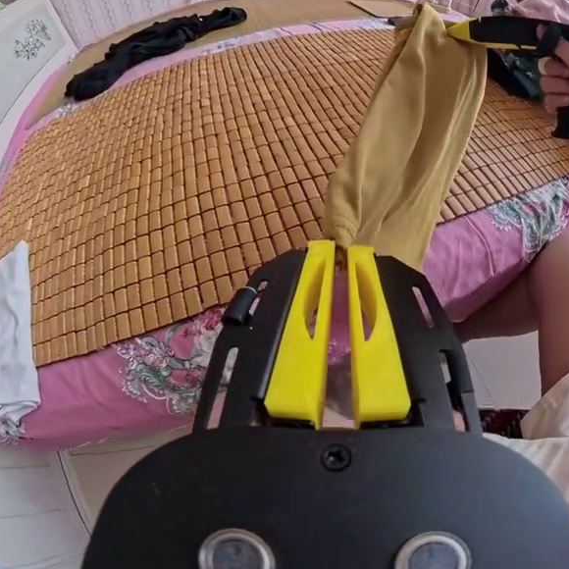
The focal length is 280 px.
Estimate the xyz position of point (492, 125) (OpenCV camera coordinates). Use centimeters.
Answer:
(49.1, -37.7, 46.0)

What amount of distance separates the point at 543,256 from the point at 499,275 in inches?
4.63

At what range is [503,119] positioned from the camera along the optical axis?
46.6 centimetres

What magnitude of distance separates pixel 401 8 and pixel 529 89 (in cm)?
86.6

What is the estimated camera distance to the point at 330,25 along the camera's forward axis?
0.739 m

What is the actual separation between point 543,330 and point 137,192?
795 millimetres

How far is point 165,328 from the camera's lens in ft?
1.307

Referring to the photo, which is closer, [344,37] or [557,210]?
[557,210]

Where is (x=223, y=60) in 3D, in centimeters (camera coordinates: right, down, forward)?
(-23.2, -67.6, 68.2)

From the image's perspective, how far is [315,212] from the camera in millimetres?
425

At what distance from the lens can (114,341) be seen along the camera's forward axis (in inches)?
15.46

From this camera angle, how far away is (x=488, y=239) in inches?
14.63

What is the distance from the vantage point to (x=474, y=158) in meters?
0.427

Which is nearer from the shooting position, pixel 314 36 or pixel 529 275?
pixel 529 275

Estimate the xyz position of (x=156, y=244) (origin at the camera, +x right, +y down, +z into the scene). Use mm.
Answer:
(-216, -59, 443)

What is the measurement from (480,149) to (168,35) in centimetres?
120.7

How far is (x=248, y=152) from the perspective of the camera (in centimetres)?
49.5

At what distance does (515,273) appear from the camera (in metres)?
0.413

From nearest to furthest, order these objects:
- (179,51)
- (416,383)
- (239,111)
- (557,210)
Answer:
(416,383) < (557,210) < (239,111) < (179,51)

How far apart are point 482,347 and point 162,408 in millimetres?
961

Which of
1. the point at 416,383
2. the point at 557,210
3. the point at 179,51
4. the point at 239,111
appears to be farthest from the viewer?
the point at 179,51

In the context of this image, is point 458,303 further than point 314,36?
No

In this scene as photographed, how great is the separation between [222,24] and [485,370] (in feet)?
5.523
